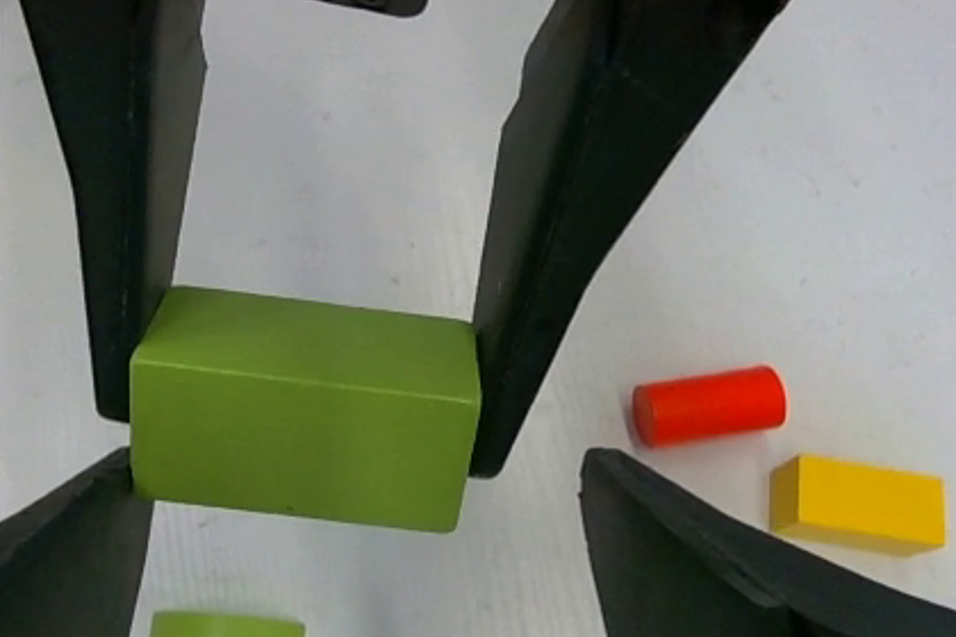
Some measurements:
**Question:** Which should a helper touch first if told to work through the objects from right to left in this photo, the red cylinder at 727,403 or the lime green block at 287,406?
**Answer:** the red cylinder

**Question:** If the red cylinder at 727,403 were slid straight toward the lime green block at 287,406, would it move right or left across the image?
**Answer:** left

**Question:** Imagine walking toward the camera from a point far beyond both objects along its line of sight. Which would you reach first, the red cylinder at 727,403 or the lime green block at 287,406?
**Answer:** the red cylinder

